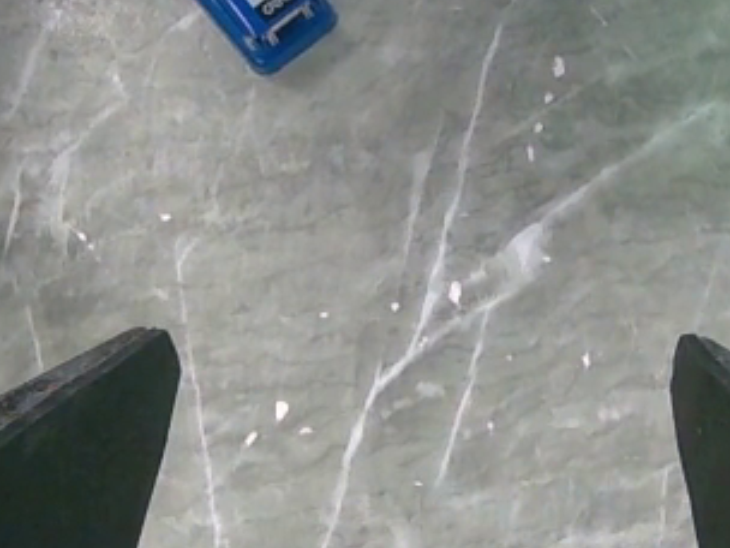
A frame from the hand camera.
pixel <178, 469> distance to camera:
308 millimeters
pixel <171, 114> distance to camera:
309 millimeters
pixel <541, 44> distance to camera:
309 millimeters
